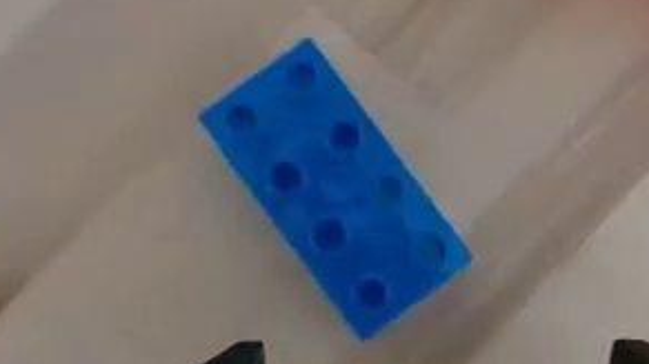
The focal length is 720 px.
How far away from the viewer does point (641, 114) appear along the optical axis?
0.188 metres

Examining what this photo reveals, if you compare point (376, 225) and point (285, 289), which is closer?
point (376, 225)

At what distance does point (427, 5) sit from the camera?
0.195 metres

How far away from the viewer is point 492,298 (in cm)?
18.1

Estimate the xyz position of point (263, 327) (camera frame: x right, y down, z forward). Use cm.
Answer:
(-1.5, 3.7, 18.2)

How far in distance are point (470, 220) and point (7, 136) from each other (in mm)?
122

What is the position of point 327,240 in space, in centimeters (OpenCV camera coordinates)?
(0.1, 1.4, 16.3)

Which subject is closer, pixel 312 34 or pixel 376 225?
pixel 376 225

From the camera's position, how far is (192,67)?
19.4 centimetres

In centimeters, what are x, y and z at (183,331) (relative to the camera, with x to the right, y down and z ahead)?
(-3.6, 3.8, 18.2)

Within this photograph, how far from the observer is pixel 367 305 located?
0.161 metres

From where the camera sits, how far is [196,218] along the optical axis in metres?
0.187

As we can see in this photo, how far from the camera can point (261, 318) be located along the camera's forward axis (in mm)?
182

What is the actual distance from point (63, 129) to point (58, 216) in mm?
23

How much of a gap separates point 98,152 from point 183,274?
3.9 centimetres

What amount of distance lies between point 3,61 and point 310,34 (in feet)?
0.264

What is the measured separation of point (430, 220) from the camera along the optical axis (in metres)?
0.163

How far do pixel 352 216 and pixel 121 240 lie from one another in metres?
0.063

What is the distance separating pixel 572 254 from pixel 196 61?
11.0cm

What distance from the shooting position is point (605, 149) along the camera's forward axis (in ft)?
0.613
